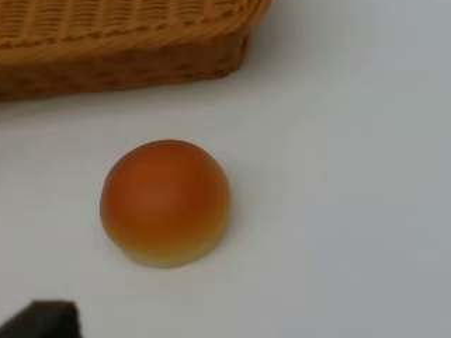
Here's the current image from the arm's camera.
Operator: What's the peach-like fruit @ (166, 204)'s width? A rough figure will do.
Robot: 7 centimetres
